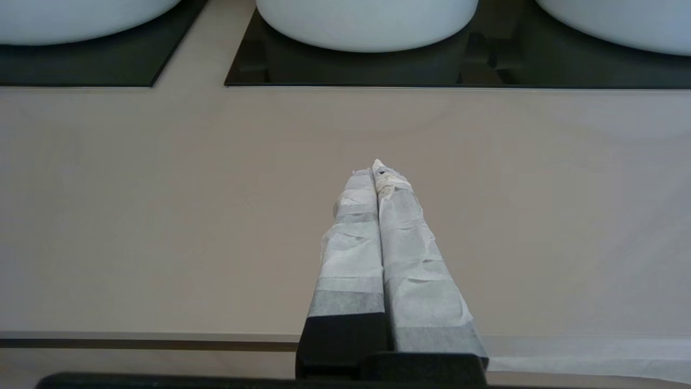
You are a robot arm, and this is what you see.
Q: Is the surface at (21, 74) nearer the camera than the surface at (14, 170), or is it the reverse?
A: The surface at (14, 170), it seems.
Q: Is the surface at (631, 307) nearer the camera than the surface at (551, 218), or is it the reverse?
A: The surface at (631, 307), it seems.
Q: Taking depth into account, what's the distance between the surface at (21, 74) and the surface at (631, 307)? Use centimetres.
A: Estimated: 64.4 cm.
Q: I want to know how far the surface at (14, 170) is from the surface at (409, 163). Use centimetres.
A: Straight line: 36.5 cm.
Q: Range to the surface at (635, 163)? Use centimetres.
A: Somewhere near 30.6 cm.
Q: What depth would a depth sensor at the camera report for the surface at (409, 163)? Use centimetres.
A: I'd estimate 31.2 cm.
